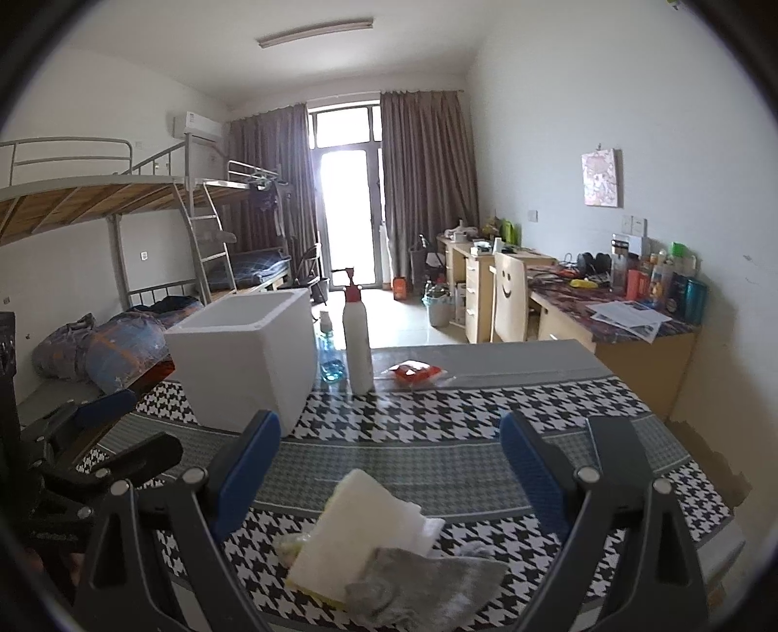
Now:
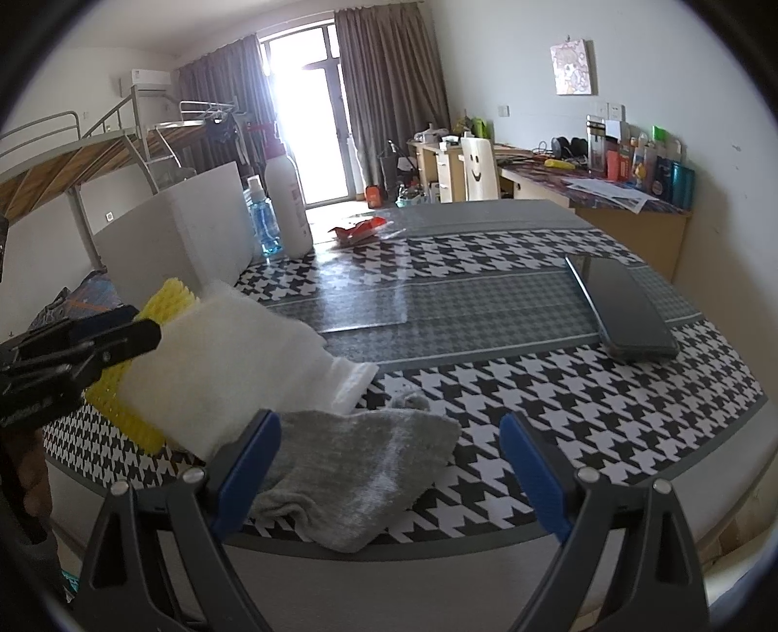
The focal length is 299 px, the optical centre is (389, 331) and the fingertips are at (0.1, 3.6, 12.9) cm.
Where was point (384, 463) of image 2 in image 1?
[462, 588]
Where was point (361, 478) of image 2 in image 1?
[445, 596]
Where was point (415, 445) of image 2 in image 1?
[483, 578]
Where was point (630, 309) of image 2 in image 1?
[629, 469]
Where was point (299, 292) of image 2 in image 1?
[371, 437]
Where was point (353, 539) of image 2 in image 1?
[441, 631]
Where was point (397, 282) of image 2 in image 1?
[455, 441]
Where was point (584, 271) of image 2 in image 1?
[598, 433]
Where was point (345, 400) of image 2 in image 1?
[426, 543]
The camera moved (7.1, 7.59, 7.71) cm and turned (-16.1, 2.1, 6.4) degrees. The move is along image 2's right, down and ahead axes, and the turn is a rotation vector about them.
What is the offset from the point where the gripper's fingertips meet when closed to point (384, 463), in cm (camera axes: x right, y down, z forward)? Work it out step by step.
In image 1: (462, 588)
Lens distortion: too large to triangulate
Estimated depth ≈ 13.6 cm
Right of the camera ≈ -0.2 cm
Down from the camera ≈ 6.5 cm
Offset = (right, down, depth) - fingertips = (-0.2, 6.5, 13.6) - (0.1, 3.6, 12.9) = (-0.3, 2.9, 0.7) cm
Between the fingers? no
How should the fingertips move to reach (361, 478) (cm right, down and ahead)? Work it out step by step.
In image 1: (445, 596)
Lens distortion: too large to triangulate
Estimated depth ≈ 13.8 cm
Right of the camera ≈ -1.4 cm
Down from the camera ≈ 7.4 cm
Offset = (right, down, depth) - fingertips = (-1.4, 7.4, 13.8) - (0.1, 3.6, 12.9) = (-1.5, 3.8, 0.9) cm
Between the fingers? no
